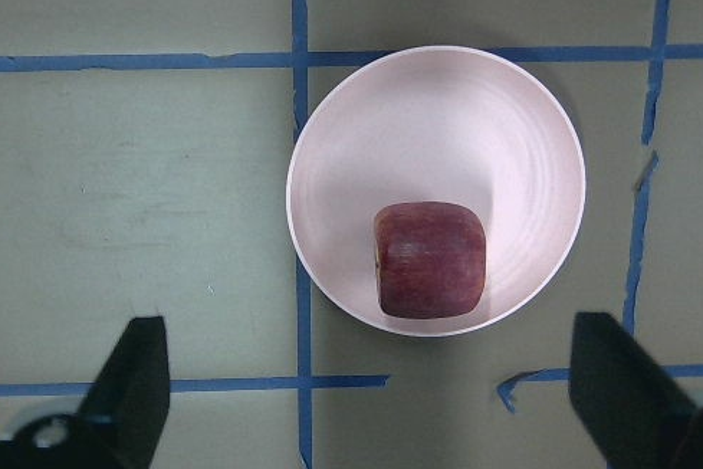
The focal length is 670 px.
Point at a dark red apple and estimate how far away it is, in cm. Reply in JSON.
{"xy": [430, 243], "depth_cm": 39.7}
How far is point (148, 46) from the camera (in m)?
0.442
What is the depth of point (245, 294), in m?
0.484
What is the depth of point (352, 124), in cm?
45.1
